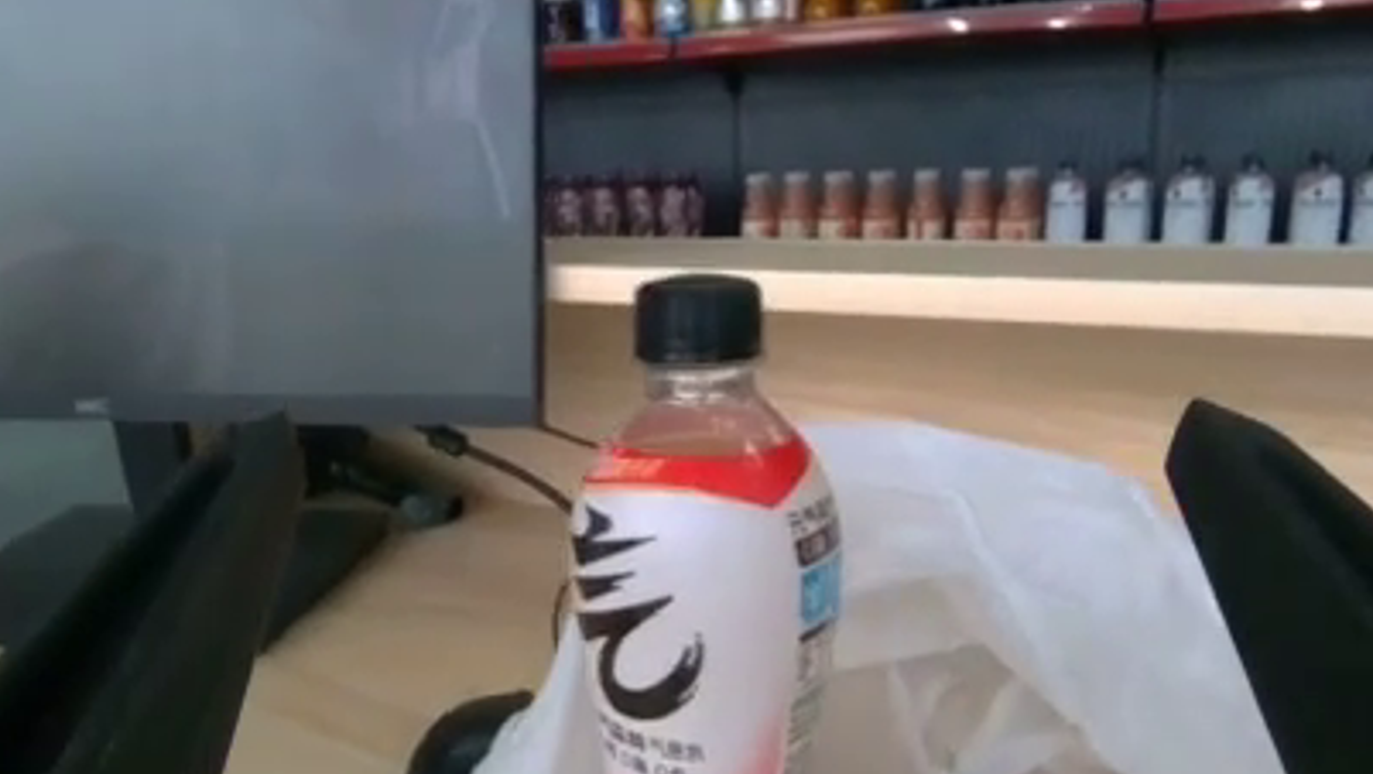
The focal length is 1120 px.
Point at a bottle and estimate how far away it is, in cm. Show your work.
Pixel: (710, 529)
Edges: (583, 662), (830, 662)
Apparent size = 830 − 583 = 247 px
Real size ≈ 6.1 cm
Distance = focal length × real size / apparent size = 1120 × 6.1 / 247 = 27.7 cm
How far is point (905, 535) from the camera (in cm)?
39.7
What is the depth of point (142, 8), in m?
0.58
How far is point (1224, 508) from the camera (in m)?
0.11
